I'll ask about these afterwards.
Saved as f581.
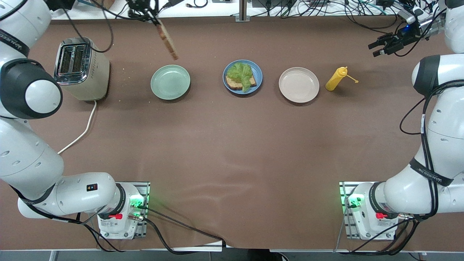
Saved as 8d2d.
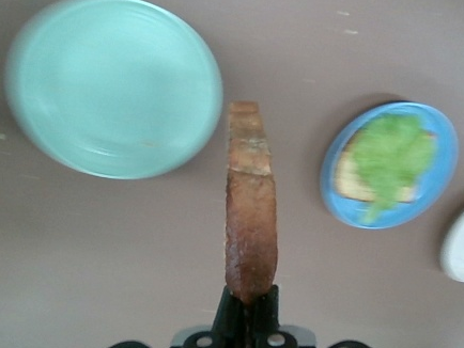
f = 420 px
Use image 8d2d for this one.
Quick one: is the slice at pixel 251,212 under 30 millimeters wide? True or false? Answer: true
